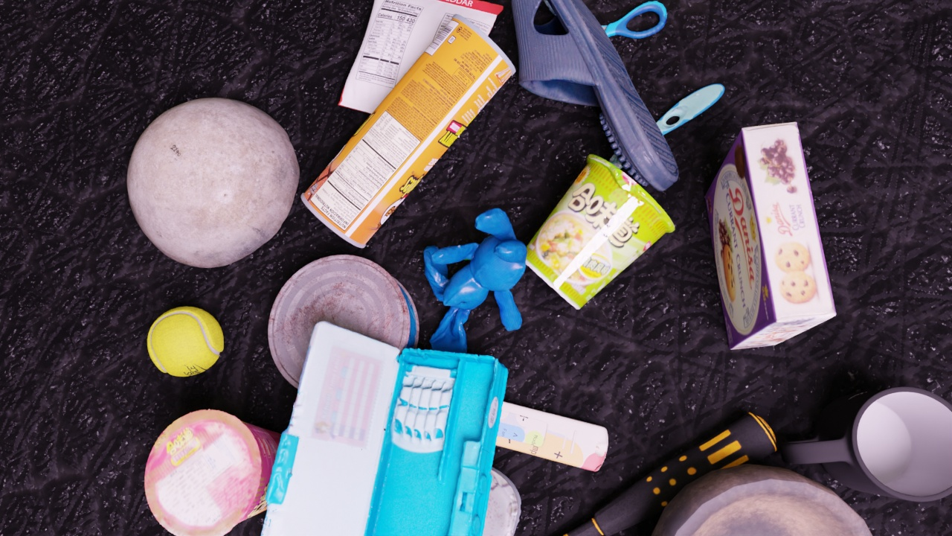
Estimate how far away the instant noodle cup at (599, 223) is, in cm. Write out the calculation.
Opposite edges: (638, 184), (548, 285)
Actual size ≈ 11.8 cm
Size in the image = √((638 - 548)² + (285 - 184)²) = 135 px
Focal length ≈ 680 px
Distance = focal length · actual size / size in the image = 680 · 11.8 / 135 = 59.4 cm
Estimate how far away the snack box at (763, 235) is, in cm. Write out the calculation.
Opposite edges: (745, 128), (784, 341)
Actual size ≈ 17.1 cm
Size in the image = √((784 - 745)² + (341 - 128)²) = 217 px
Distance = focal length · actual size / size in the image = 680 · 17.1 / 217 = 53.6 cm
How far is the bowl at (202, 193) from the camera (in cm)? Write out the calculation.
Opposite edges: (127, 180), (299, 180)
Actual size ≈ 16.9 cm
Size in the image = 299 - 127 = 172 px
Distance = focal length · actual size / size in the image = 680 · 16.9 / 172 = 66.8 cm
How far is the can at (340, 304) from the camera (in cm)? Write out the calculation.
Opposite edges: (268, 345), (410, 296)
Actual size ≈ 13.8 cm
Size in the image = √((410 - 268)² + (345 - 296)²) = 150 px
Distance = focal length · actual size / size in the image = 680 · 13.8 / 150 = 62.6 cm
